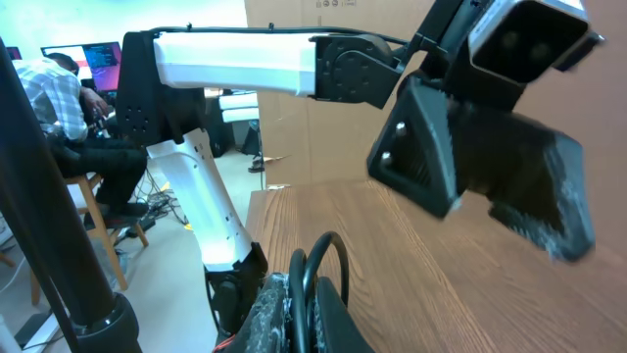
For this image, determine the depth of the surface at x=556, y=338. roughly 49.7 cm
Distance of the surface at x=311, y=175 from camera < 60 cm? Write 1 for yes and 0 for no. 0
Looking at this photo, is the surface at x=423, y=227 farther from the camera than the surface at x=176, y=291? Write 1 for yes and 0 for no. 0
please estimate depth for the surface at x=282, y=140 roughly 99.5 cm
